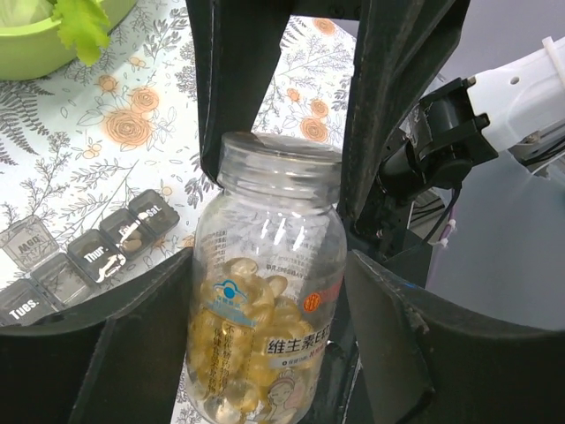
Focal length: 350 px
**Question:** Estimate how far from the lens point (x=413, y=42) is. Tell me briefly.
**Answer:** Depth: 9 cm.

**Question:** Estimate how far from the lens point (x=184, y=68) is. Tell me briefly.
**Answer:** Depth: 40 cm.

**Question:** Estimate how far from the lens point (x=513, y=297) is. Tell me briefly.
**Answer:** Depth: 47 cm.

**Question:** Estimate how far from the lens point (x=377, y=241) is. Tell me briefly.
**Answer:** Depth: 41 cm.

**Question:** Estimate how far from the lens point (x=82, y=79) is. Tell me briefly.
**Answer:** Depth: 34 cm.

**Question:** Estimate how far from the lens point (x=170, y=315) is. Tell me briefly.
**Answer:** Depth: 11 cm.

